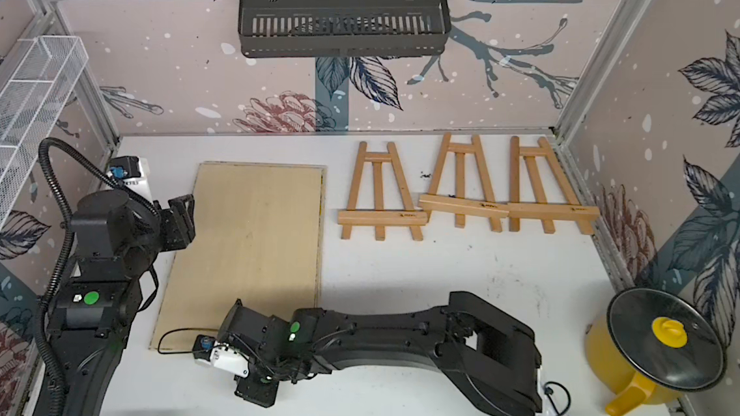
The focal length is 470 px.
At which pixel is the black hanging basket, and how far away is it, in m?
(271, 26), 0.953 m
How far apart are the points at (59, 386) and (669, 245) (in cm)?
100.3
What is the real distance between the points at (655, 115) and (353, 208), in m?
0.628
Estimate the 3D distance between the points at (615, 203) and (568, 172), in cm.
15.4
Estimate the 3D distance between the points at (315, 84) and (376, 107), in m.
0.174
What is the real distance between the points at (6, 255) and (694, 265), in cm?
122.9
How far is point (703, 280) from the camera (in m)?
0.806
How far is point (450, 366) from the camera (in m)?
0.479
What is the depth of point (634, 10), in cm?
96.8
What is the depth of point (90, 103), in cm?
115.8
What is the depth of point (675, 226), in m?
0.864
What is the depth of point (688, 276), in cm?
83.8
